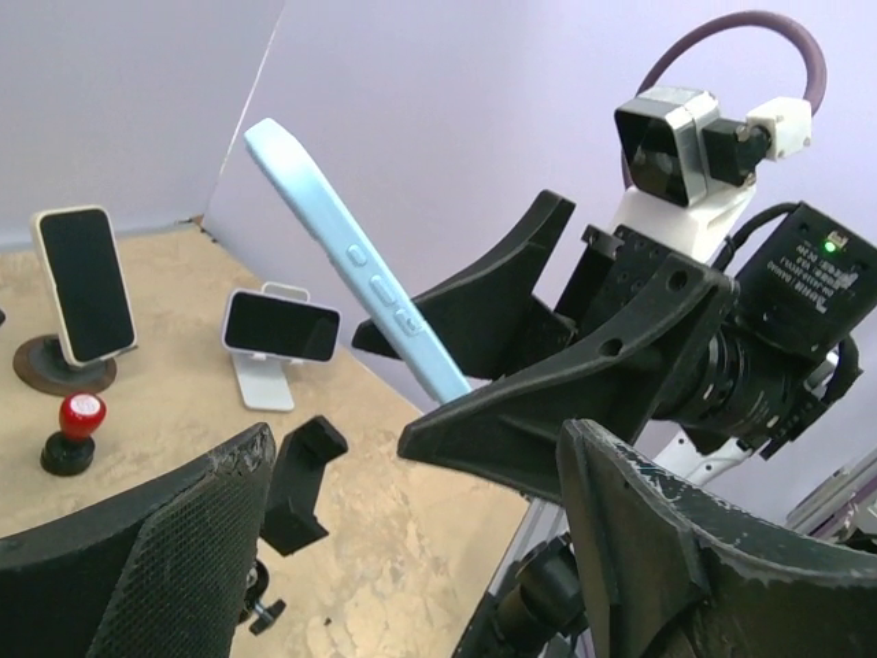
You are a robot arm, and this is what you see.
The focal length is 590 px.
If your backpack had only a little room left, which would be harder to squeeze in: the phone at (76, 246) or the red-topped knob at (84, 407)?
the phone
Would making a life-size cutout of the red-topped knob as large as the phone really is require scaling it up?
yes
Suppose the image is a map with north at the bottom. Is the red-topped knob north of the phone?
yes
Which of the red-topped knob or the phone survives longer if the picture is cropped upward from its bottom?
the phone
